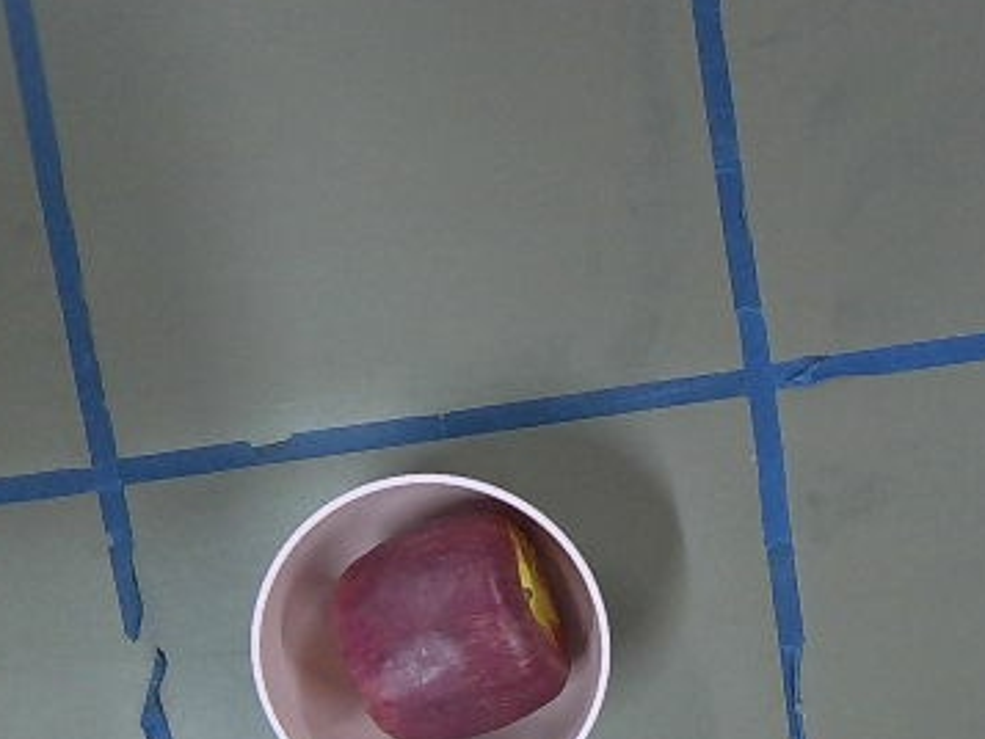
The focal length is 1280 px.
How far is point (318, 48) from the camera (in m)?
0.45
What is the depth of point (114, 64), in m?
0.45
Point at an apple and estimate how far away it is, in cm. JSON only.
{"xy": [445, 621], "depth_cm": 41.1}
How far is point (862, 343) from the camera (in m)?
0.47
